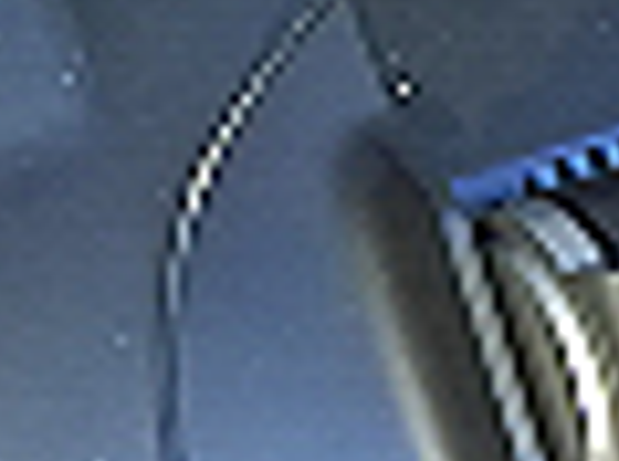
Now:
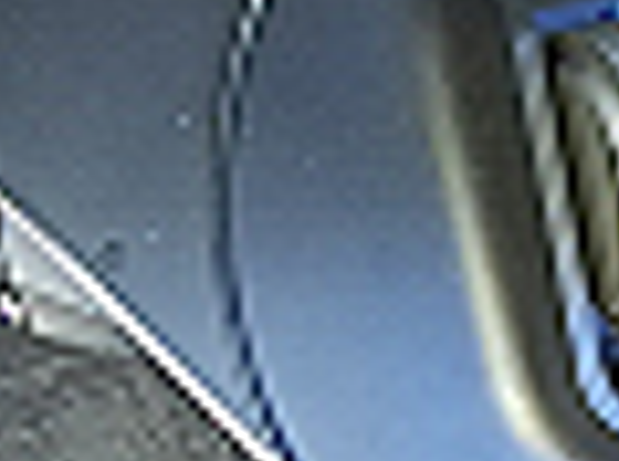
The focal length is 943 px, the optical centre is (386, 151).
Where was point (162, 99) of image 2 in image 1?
[100, 322]
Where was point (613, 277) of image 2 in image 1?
[571, 458]
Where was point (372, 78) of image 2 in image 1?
[311, 274]
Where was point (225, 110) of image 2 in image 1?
[166, 325]
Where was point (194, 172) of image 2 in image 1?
[139, 391]
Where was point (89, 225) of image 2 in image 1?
out of view
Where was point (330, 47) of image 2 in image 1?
[266, 247]
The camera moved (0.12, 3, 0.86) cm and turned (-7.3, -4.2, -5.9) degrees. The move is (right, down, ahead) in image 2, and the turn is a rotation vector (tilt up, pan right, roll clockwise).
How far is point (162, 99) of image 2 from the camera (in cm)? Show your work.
Same point in image 1: (100, 322)
Lens distortion: small
Corrected for the turn = (100, 322) rotated by (7.3, 4.2, 5.9) degrees = (168, 172)
Disparity in y = 172 - 99 = 73 px
Pixels from centre = 172 - 151 = 21 px
Depth = (focal length * move down - pixels from centre * move ahead) / disparity = (943 * 3 - 21 * 0.86) / 73 = (2829 - 18.06) / 73 = 2810.94 / 73 = 38.5 cm
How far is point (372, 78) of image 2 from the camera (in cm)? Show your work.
Same point in image 1: (311, 274)
Lens distortion: small
Corrected for the turn = (311, 274) rotated by (7.3, 4.2, 5.9) degrees = (375, 148)
Disparity in y = 148 - 78 = 70 px
Pixels from centre = 148 - 151 = -3 px
Depth = (focal length * move down - pixels from centre * move ahead) / disparity = (943 * 3 - (-3) * 0.86) / 70 = (2829 - (-2.58)) / 70 = 2831.58 / 70 = 40.5 cm
